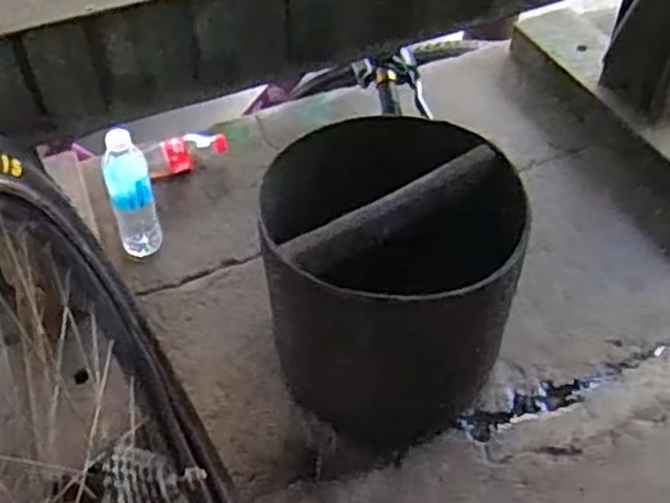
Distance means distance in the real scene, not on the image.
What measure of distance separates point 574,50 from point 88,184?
2.936 feet

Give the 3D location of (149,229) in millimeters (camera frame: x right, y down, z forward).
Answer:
(-284, -34, 1172)

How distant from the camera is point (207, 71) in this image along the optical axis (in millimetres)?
801

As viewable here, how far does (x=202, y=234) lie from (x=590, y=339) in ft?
1.97

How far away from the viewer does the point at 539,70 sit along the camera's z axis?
4.742ft

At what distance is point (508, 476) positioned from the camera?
3.123 ft

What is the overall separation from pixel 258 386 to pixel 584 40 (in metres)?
0.88

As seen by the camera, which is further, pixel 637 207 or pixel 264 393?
pixel 637 207

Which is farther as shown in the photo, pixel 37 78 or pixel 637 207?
pixel 637 207

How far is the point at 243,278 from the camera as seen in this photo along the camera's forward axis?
1.16 meters

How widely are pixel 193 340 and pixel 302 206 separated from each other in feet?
1.02

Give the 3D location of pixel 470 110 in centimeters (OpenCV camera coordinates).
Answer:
(24.7, -25.7, 141.2)

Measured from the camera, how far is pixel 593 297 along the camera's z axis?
113.3cm

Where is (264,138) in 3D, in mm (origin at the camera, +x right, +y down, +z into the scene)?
(-122, -198, 1342)

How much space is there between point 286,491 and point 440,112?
0.77 meters

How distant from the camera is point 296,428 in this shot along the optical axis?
3.278ft

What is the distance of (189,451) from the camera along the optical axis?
881 millimetres

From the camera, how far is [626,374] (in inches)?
40.93

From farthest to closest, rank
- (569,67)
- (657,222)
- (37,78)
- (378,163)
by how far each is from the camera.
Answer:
(569,67) > (657,222) > (378,163) > (37,78)

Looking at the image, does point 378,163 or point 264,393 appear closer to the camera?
point 378,163

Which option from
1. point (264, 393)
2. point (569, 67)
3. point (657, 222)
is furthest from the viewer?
point (569, 67)

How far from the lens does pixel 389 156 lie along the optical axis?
0.94m

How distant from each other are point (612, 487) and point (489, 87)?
2.595 ft
